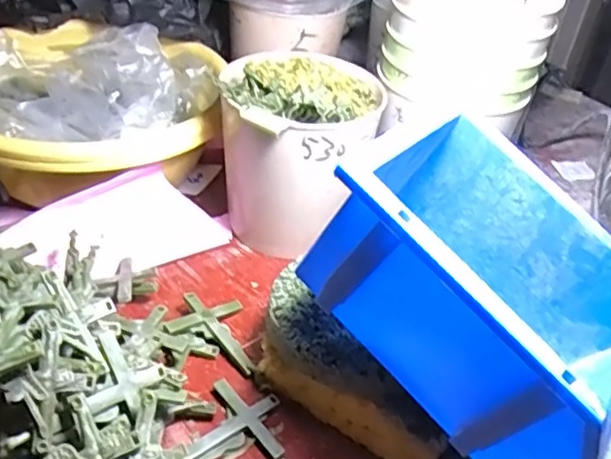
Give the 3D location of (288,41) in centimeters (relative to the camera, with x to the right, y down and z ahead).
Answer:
(-1.6, -17.2, 55.5)

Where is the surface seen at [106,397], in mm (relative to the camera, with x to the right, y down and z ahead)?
(-98, 82, 299)

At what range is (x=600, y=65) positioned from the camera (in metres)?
1.17

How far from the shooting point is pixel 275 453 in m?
0.33

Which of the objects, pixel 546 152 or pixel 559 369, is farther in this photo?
pixel 546 152

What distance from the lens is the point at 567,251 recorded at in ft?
1.06

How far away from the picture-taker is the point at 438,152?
1.135ft

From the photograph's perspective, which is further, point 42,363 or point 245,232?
point 245,232

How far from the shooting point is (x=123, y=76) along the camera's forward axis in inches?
18.60

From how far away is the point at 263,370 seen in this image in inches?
14.01

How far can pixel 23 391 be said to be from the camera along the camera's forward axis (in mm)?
269

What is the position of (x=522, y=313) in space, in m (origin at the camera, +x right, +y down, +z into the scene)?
(0.126, 0.049, 0.354)

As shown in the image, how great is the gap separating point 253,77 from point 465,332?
0.23 metres

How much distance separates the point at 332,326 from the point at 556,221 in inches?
5.15

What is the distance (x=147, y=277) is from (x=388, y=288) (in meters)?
0.19

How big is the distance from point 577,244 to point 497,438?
0.12 meters

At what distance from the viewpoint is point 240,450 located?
0.33m

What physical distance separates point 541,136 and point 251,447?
47.8 cm

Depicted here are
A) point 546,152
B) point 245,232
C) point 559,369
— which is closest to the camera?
point 559,369

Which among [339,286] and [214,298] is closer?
[339,286]

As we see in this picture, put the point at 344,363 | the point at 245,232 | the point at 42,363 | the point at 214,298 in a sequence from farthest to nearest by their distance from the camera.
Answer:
1. the point at 245,232
2. the point at 214,298
3. the point at 344,363
4. the point at 42,363

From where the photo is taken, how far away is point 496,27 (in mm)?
384

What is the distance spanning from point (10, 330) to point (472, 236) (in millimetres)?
248
